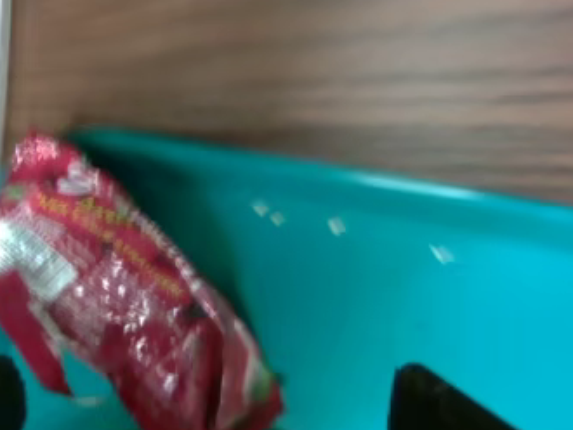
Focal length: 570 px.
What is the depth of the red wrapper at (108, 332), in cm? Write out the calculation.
Actual size ≈ 6.3 cm
Opposite edges: (50, 388), (186, 260)
Apparent size = sqrt((186 - 50)^2 + (388 - 260)^2) = 187 px
Distance = focal length * actual size / apparent size = 570 * 6.3 / 187 = 19.2 cm
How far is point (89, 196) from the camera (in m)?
0.173
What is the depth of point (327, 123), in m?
0.195
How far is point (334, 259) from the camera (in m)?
0.196
